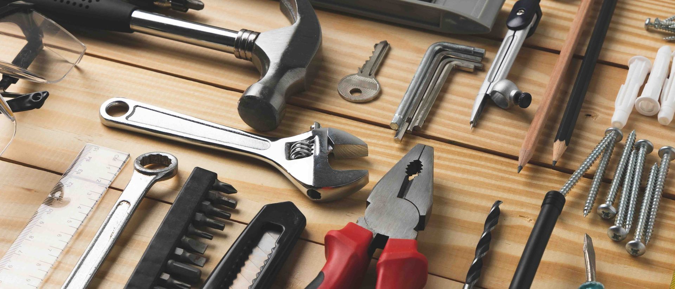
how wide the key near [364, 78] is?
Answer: About 2.0 centimetres
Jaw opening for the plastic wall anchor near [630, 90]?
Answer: About 1.0 centimetres
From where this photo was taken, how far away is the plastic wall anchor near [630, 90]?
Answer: About 45.2 centimetres
